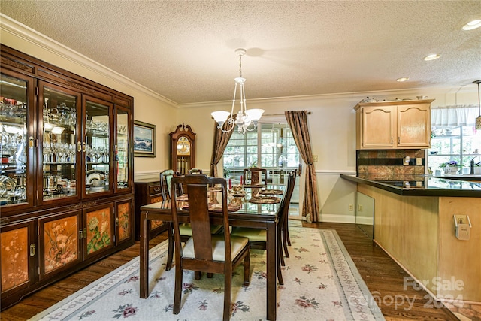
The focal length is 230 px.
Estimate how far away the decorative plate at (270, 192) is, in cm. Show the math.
Opposite edges: (259, 192), (283, 192)
Actual size: about 29.3 cm
Size in pixels = 283 - 259 = 24 px
Distance = focal length * actual size / size in pixels = 230 * 29.3 / 24 = 280.8 cm
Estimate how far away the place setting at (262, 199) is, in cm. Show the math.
Opposite edges: (248, 200), (280, 200)
Actual size: about 30.5 cm
Size in pixels = 280 - 248 = 32 px
Distance = focal length * actual size / size in pixels = 230 * 30.5 / 32 = 219.2 cm
